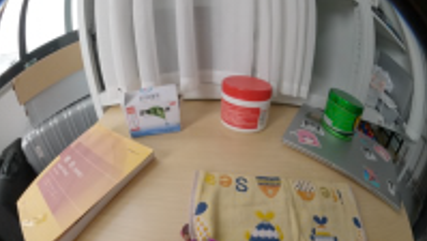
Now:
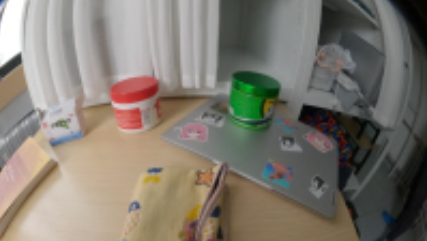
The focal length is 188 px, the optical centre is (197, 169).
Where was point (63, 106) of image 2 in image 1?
[159, 92]
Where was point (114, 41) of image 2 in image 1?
[215, 34]
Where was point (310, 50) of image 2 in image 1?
[367, 72]
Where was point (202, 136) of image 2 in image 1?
[316, 142]
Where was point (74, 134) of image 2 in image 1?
[169, 126]
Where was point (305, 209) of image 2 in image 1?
[387, 204]
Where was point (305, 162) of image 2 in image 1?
[381, 169]
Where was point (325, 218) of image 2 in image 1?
[395, 211]
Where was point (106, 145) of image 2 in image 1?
[218, 142]
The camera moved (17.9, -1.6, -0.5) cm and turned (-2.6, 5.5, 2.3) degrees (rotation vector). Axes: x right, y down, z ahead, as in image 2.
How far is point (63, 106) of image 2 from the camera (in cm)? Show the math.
In image 1: (159, 92)
Lens distortion: too large to triangulate
Estimated depth ≈ 29.8 cm
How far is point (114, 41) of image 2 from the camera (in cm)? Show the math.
In image 1: (215, 34)
Lens distortion: too large to triangulate
Estimated depth ≈ 31.1 cm
